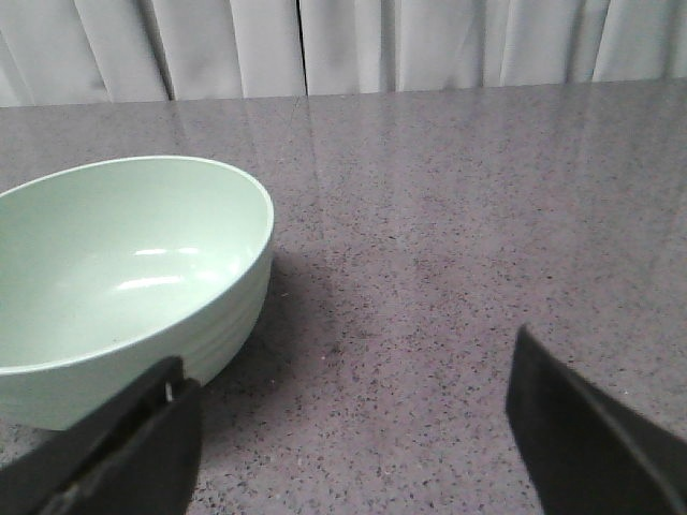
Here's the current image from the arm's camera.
Is the distance from the camera to the point at (483, 353) greater than the distance to the point at (403, 33)? Answer yes or no.
=> No
Need the closer of the point at (439, 329) and the point at (573, 450) to the camera.
=> The point at (573, 450)
which of the point at (38, 495) and the point at (446, 402) does the camera see from farther away
=> The point at (446, 402)
Camera distance of the point at (466, 340)? A rough figure will do.
=> 35 cm
